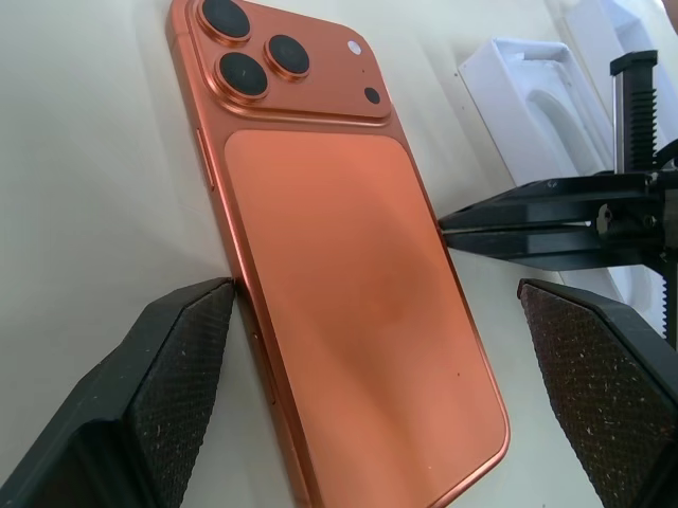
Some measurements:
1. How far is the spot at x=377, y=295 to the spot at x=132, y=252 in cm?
6.1
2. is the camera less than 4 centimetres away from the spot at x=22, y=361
No
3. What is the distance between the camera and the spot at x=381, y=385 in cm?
10.5
